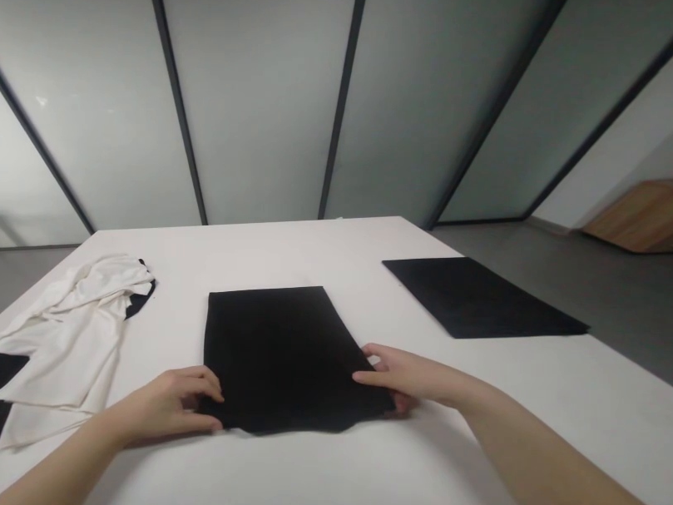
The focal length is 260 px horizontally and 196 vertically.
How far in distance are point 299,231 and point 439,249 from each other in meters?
0.443

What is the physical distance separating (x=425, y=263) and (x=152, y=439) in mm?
802

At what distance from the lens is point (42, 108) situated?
46.70 inches

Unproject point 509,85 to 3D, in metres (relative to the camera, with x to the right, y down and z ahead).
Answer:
(0.949, -1.321, 2.109)

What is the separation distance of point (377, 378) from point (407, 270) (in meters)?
0.452

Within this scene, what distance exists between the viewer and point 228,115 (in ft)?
5.083

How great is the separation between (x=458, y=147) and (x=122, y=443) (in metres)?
2.772

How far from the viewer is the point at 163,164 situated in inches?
65.55

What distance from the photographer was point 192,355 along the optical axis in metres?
0.394

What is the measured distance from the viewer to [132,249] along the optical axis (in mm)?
694

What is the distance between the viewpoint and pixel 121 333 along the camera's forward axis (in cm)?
40.4

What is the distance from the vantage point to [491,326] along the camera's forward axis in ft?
2.073

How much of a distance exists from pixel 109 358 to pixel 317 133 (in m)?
1.995

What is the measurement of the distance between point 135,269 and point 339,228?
0.732 metres

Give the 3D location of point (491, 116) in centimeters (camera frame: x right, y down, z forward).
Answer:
(94.2, -119.5, 228.9)

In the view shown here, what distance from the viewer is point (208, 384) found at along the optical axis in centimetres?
32.0

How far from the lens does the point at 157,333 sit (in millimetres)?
427

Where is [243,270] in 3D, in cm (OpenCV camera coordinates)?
(-24.4, 6.1, 66.0)
